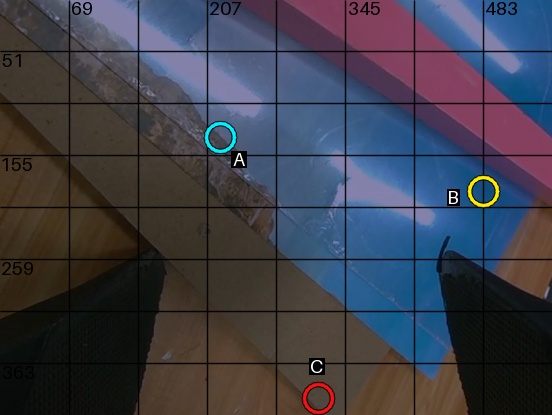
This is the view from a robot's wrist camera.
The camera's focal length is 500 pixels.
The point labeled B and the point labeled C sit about 122mm from each other.
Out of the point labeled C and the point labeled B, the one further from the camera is the point labeled B.
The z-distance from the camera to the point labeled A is 151mm.
